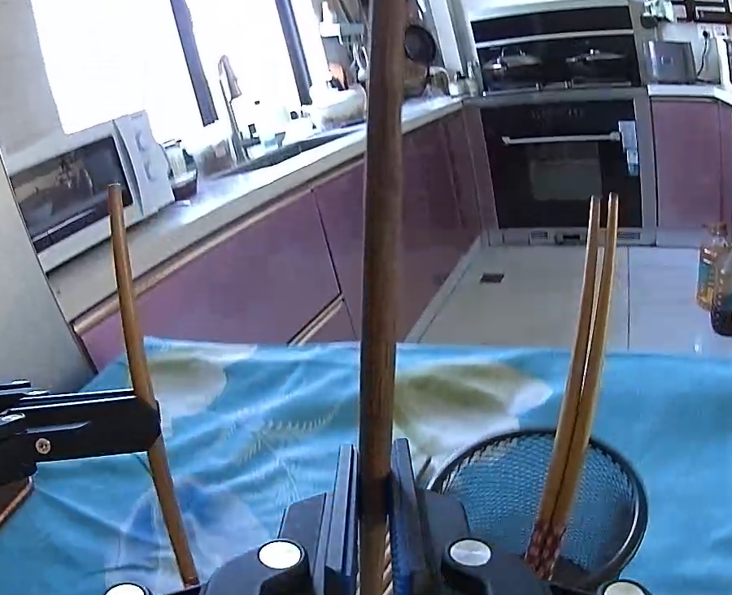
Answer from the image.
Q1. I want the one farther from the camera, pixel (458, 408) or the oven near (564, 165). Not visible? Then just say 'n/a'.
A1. The oven near (564, 165).

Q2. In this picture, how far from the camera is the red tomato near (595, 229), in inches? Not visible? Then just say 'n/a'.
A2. n/a

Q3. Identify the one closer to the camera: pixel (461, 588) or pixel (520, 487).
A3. Pixel (461, 588).

